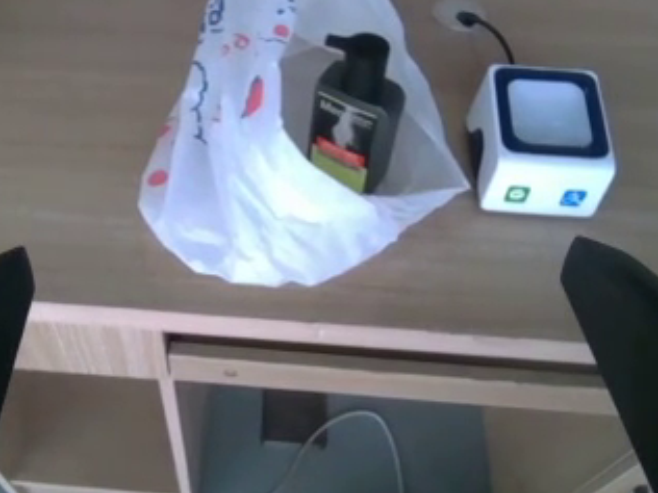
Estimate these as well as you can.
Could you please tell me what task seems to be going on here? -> Bagging items at a checkout counter
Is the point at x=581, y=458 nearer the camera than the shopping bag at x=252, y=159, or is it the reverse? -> The shopping bag at x=252, y=159
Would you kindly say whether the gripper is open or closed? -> It is open
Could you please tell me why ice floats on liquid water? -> Ice floats because it is less dense than liquid water.
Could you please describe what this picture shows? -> A white plastic bag holding a dark pump bottle lies on a wooden counter beside a small white device with a dark-framed window, with open shelving below and black gripper fingers at both sides.
